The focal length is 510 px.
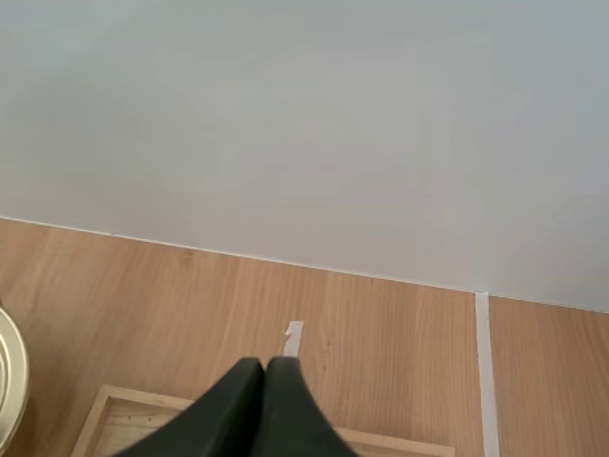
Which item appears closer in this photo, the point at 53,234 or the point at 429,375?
the point at 429,375

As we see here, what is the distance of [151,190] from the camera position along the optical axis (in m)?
0.43

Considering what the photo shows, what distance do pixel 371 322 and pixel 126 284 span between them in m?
0.22

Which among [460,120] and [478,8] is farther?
[460,120]

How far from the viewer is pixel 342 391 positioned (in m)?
0.40

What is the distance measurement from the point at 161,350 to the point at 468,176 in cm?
27.6

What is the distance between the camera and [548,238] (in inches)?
15.56

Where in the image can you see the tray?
(139,427)

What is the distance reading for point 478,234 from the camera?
40.6 centimetres

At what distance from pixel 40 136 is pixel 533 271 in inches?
16.31

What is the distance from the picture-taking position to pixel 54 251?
478 millimetres

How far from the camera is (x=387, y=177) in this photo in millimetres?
375

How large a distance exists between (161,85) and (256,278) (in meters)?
0.19

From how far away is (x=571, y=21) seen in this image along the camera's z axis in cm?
26.5

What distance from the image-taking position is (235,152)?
1.247 ft

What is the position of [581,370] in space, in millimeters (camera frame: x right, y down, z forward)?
(235, 121, 420)

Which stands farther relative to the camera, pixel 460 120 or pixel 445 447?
pixel 445 447

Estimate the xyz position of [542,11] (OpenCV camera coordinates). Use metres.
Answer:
(0.124, -0.114, 0.263)
